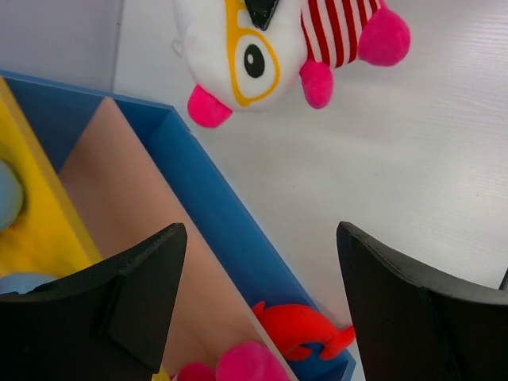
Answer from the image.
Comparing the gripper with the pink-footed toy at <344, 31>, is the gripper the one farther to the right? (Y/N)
N
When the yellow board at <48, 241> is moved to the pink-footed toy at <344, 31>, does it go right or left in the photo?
right
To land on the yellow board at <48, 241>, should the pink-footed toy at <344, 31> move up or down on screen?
down
